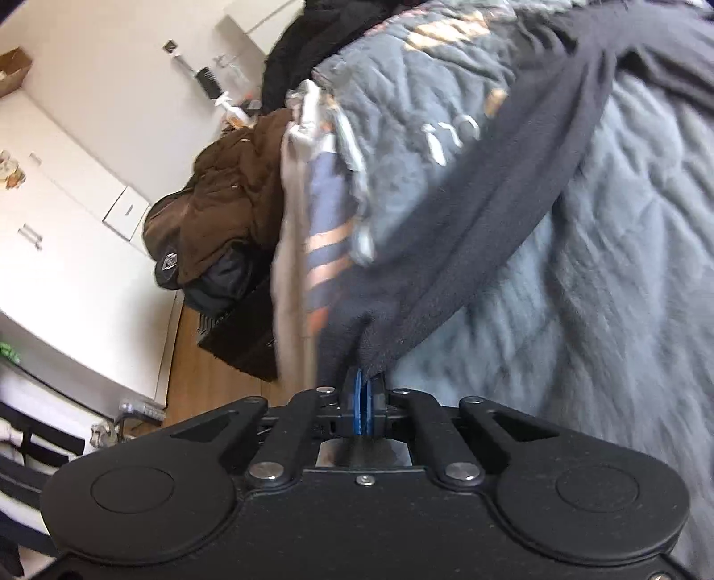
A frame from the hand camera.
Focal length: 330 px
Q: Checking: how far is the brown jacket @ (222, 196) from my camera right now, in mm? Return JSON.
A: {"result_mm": 740}
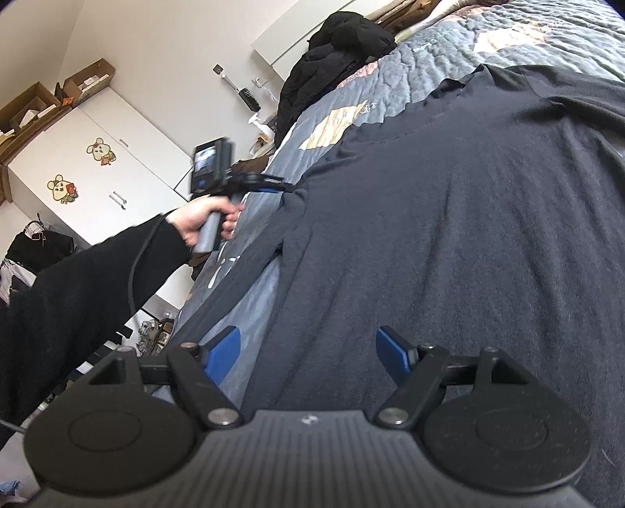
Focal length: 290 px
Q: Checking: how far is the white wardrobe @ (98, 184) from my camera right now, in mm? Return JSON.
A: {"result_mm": 1560}
